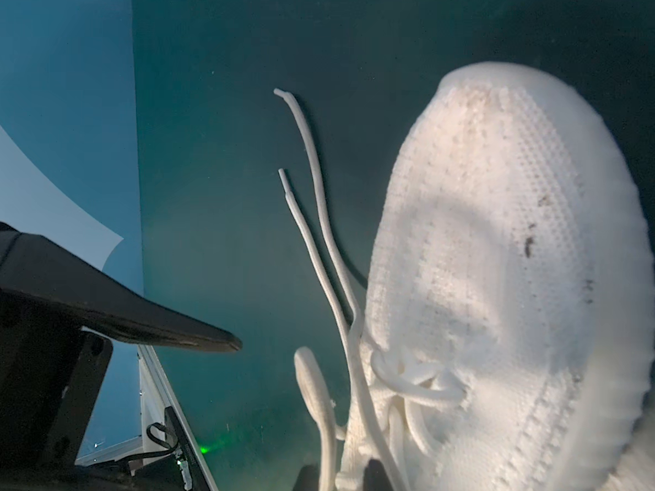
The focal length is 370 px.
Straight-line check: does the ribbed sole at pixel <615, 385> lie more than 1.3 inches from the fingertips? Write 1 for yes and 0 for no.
1

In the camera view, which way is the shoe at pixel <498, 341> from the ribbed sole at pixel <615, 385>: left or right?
left

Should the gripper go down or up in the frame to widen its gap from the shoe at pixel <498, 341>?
down

